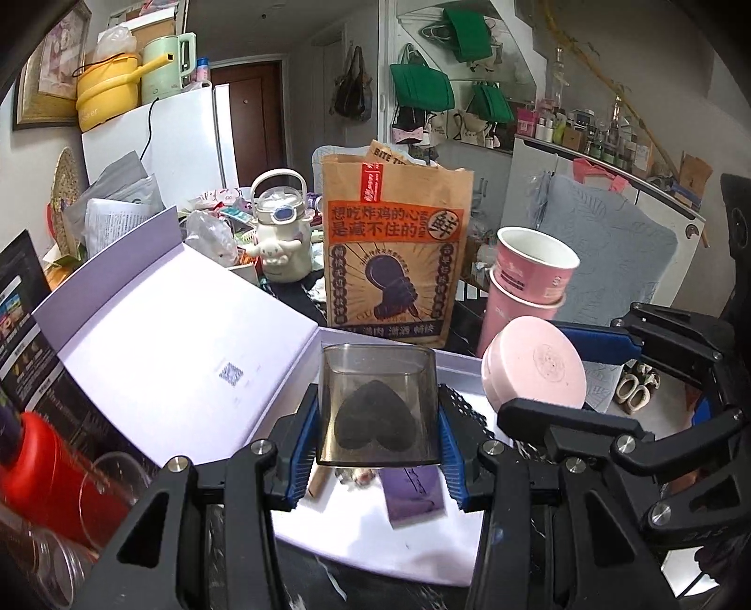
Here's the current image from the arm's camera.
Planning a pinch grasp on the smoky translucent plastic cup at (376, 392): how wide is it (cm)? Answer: 4.1cm
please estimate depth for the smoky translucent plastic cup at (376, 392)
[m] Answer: 0.092m
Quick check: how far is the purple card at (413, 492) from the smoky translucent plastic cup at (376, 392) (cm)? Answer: 17.2cm
